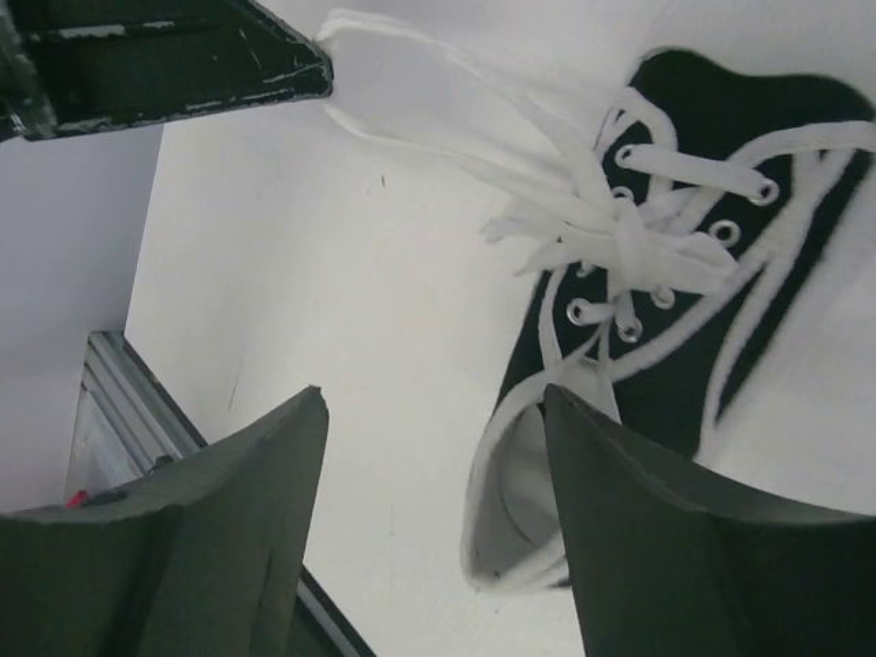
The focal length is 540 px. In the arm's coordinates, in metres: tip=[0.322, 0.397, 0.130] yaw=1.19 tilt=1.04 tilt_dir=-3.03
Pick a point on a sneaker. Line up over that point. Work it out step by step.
Sneaker: pixel (734, 171)
Where the gripper would land: (512, 384)
Offset right in the image ~ 0.063 m
Offset up in the image ~ 0.066 m
Image right, in the arm's axes = (cos(yaw), sin(yaw)) = (cos(1.19), sin(1.19)) = (0.372, 0.928)
Image up, in the arm's axes = (-sin(yaw), cos(yaw)) = (-0.928, 0.372)
Move = offset right * image right + offset up * image up = 0.063 * (0.372, 0.928) + 0.066 * (-0.928, 0.372) = (-0.038, 0.083) m
New position = tip + move = (0.322, 0.397) + (-0.038, 0.083) = (0.284, 0.480) m
Distance to move = sqrt((-0.038)**2 + 0.083**2) = 0.091 m
Lined up already (within 0.02 m)? 0.091 >= 0.02, so no
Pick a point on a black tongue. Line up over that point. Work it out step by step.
Black tongue: pixel (719, 108)
Where the gripper would land: (512, 384)
Offset right in the image ~ 0.057 m
Offset up in the image ~ 0.089 m
Image right, in the arm's axes = (cos(yaw), sin(yaw)) = (cos(1.19), sin(1.19)) = (0.372, 0.928)
Image up, in the arm's axes = (-sin(yaw), cos(yaw)) = (-0.928, 0.372)
Move = offset right * image right + offset up * image up = 0.057 * (0.372, 0.928) + 0.089 * (-0.928, 0.372) = (-0.061, 0.086) m
New position = tip + move = (0.322, 0.397) + (-0.061, 0.086) = (0.261, 0.483) m
Distance to move = sqrt((-0.061)**2 + 0.086**2) = 0.105 m
Lined up already (within 0.02 m)? 0.105 >= 0.02, so no
